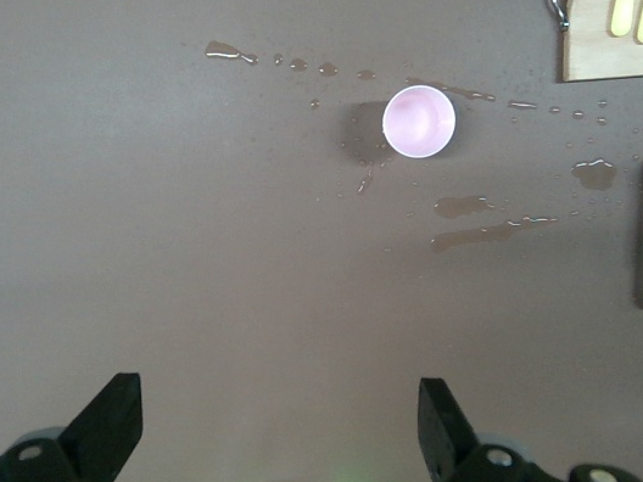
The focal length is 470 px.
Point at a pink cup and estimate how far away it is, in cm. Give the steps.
Position in the image: (419, 121)
Edges: (382, 122), (456, 122)
Size in the image = 456 - 382 = 74 px
Physical size ≈ 8.7 cm
Depth = focal length · physical size / size in the image = 470 · 8.7 / 74 = 55.3 cm
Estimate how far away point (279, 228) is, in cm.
61.7
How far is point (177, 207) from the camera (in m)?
0.615
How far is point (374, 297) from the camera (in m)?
0.633
